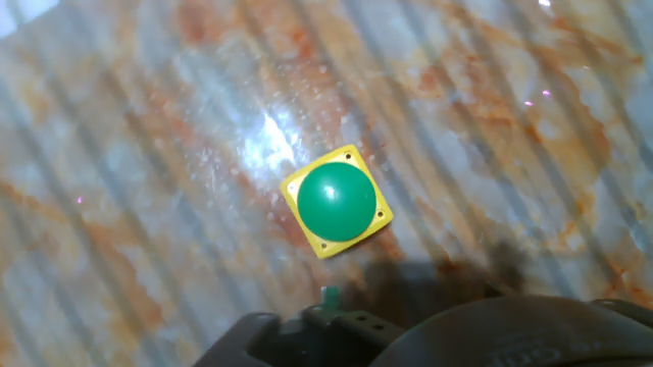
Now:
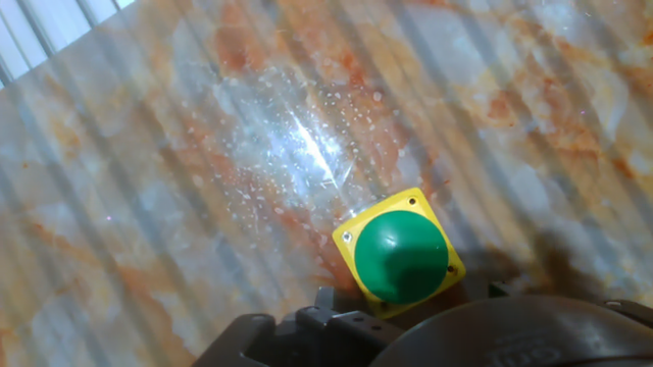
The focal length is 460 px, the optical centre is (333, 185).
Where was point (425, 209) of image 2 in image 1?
[359, 163]
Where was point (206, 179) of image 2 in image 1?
[167, 143]
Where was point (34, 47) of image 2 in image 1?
[5, 17]
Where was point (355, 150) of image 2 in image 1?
[303, 117]
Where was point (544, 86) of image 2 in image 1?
[467, 62]
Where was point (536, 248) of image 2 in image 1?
[457, 201]
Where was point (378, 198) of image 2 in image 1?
[321, 156]
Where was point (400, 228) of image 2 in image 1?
[336, 178]
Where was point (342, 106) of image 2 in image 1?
[291, 77]
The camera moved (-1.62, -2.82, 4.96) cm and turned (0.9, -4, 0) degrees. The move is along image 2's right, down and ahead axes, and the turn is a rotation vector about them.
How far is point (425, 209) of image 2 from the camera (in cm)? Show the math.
In image 1: (359, 163)
Lens distortion: small
Corrected for the turn = (359, 163) rotated by (-0.9, 4, 0) degrees = (391, 170)
Parallax in y = 170 - 209 = -39 px
Pixels from centre = 170 - 185 = -15 px
Depth = (focal length × move down - pixels from centre × move ahead) / parallax = (460 × (-2.82) - (-15) × 4.96) / (-39) = (-1297.2 - (-74.4)) / (-39) = -1222.8 / (-39) = 31.4 cm
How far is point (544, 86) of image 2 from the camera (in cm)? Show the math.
In image 1: (467, 62)
Lens distortion: small
Corrected for the turn = (467, 62) rotated by (-0.9, 4, 0) degrees = (502, 67)
Parallax in x = 502 - 544 = -42 px
Pixels from centre = 502 - 333 = 169 px
Depth = (focal length × move right - pixels from centre × move ahead) / parallax = (460 × (-1.62) - 169 × 4.96) / (-42) = (-745.2 - 838.24) / (-42) = -1583.44 / (-42) = 37.7 cm
